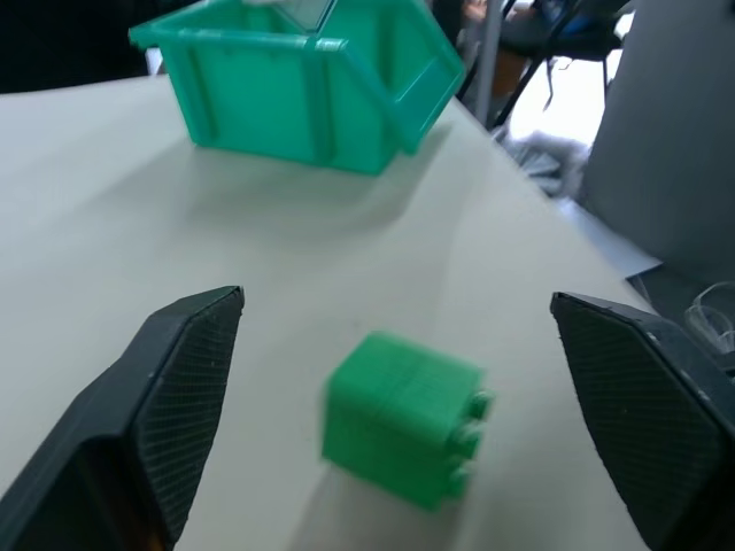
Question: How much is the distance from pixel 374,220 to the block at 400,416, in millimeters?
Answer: 162

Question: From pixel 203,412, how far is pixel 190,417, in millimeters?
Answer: 6

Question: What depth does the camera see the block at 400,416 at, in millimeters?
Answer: 116

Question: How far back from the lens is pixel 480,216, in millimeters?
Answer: 262

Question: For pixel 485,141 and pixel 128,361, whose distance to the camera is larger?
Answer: pixel 485,141

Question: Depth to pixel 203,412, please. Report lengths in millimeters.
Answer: 78

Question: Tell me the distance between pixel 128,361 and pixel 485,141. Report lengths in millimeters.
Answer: 321

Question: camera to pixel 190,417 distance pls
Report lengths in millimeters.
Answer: 72

